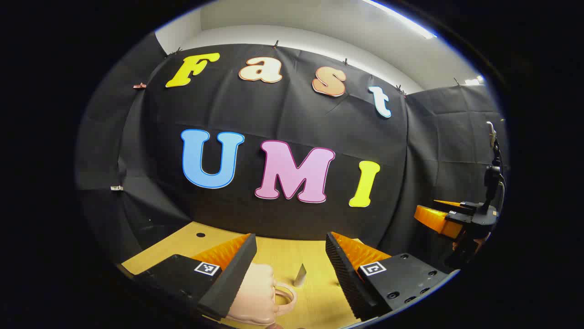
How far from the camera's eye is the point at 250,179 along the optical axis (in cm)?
71.1

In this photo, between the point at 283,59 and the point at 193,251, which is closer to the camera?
the point at 193,251

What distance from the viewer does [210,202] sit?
710mm

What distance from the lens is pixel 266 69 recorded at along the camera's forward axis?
679 mm

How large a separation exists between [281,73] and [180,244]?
1210 millimetres

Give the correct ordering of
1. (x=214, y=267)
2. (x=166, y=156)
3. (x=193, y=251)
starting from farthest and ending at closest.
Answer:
(x=166, y=156) → (x=193, y=251) → (x=214, y=267)

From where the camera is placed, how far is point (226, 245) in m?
0.105

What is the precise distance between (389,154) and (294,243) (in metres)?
0.869

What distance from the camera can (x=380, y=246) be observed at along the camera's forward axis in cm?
83.4

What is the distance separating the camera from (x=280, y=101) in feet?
2.305

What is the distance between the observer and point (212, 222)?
2.441 ft

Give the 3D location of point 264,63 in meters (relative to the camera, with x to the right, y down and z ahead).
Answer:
(-0.163, -0.724, 0.678)

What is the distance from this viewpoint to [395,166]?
80.7cm

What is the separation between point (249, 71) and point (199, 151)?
600 mm

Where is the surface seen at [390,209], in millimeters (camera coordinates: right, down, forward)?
(692, 332, 812)

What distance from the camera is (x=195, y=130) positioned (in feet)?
2.098

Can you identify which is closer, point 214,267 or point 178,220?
point 214,267

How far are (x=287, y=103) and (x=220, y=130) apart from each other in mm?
386

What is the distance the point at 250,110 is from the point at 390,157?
91.2cm

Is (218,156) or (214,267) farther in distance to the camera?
(218,156)

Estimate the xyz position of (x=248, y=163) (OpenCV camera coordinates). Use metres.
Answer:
(-0.211, -0.019, 0.706)

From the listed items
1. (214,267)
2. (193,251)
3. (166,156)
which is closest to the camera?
(214,267)

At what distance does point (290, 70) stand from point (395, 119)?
0.819 meters
